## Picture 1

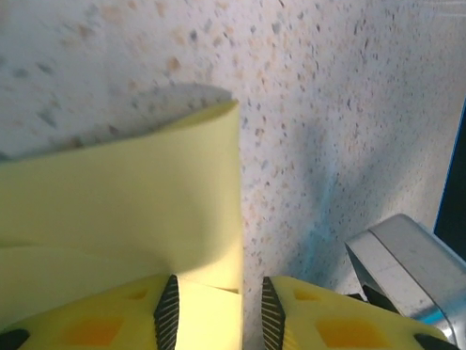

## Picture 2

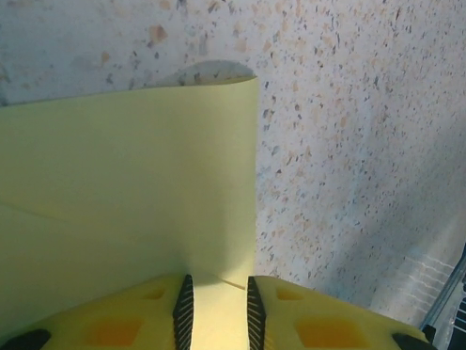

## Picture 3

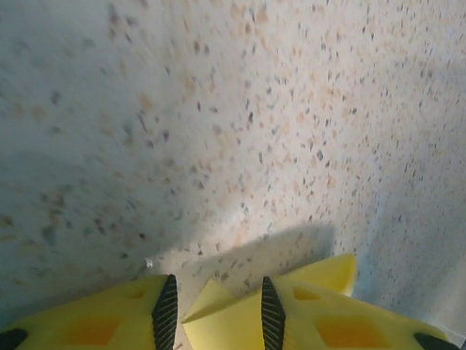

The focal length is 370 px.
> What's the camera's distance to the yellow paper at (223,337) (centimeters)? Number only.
11.7
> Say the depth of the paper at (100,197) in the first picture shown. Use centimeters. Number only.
7.1
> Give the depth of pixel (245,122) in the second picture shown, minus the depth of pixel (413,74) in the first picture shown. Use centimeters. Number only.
-15.0
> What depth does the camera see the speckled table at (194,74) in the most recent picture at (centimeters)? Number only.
9.0
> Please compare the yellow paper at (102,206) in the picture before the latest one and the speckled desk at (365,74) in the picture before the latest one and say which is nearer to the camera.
yellow paper
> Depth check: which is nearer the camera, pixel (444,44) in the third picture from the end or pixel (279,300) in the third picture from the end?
pixel (279,300) in the third picture from the end
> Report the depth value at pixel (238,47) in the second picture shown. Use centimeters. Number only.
8.6
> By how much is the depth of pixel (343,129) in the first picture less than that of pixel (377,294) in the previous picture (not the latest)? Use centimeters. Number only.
7.5
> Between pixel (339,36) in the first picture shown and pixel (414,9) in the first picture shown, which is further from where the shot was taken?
pixel (414,9) in the first picture shown
